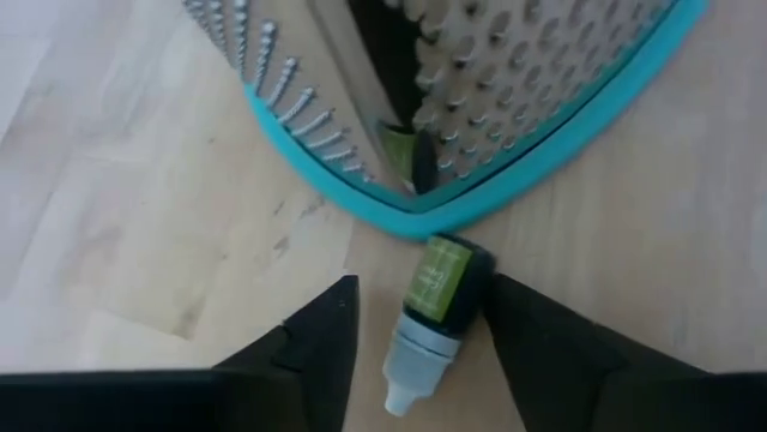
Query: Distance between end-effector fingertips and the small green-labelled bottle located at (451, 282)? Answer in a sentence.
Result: The gap from the gripper tips to the small green-labelled bottle located at (451, 282) is around 0.9 inches.
